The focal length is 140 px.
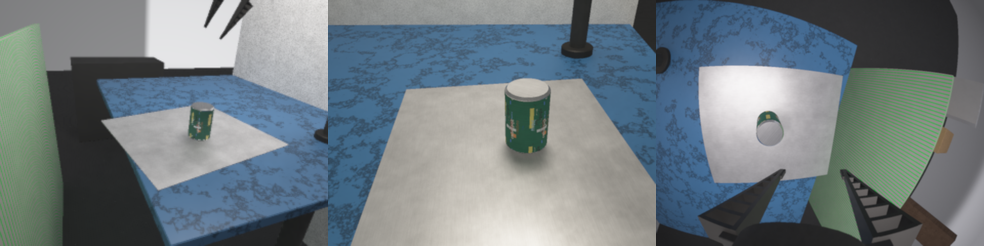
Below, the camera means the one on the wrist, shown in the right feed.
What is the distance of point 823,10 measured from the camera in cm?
100.7

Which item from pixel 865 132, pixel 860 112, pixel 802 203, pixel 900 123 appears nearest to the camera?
pixel 900 123

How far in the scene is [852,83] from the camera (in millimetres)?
912

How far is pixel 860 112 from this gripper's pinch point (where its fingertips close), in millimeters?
697

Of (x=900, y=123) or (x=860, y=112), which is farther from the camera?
(x=860, y=112)

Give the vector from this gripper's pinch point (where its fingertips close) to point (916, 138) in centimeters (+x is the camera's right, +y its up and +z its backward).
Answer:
(39.1, -0.5, -31.2)

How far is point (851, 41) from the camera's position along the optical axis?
1211 millimetres

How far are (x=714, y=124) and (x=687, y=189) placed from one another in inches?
14.42

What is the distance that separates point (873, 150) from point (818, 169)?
0.29 meters

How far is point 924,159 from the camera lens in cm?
42.3

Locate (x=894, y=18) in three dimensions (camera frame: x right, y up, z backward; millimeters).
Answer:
(967, 1359, -1304)

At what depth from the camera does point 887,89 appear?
643mm

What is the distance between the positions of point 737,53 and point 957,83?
6.622 ft

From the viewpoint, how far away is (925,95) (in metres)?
0.45

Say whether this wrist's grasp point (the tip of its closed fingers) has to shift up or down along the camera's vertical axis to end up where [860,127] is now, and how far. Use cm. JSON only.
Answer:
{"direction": "up", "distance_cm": 3.2}

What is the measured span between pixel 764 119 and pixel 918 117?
554 millimetres

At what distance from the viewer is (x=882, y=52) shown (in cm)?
138.5

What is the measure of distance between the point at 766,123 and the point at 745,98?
0.14 m

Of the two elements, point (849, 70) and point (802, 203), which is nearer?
point (849, 70)

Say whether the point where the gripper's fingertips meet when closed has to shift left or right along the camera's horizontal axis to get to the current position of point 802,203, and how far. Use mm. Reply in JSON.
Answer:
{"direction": "left", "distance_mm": 79}

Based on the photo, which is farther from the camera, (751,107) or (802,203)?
(802,203)

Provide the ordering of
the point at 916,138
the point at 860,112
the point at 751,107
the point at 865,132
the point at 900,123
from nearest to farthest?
the point at 751,107 → the point at 916,138 → the point at 900,123 → the point at 865,132 → the point at 860,112

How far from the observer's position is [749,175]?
47.1 cm

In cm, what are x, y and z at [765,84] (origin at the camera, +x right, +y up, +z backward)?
(-16.8, 11.9, -40.3)

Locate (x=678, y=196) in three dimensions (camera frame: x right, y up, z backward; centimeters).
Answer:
(-65.1, -33.9, -35.3)

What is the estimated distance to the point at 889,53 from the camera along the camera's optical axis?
1437mm

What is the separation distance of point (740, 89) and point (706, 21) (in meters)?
0.27
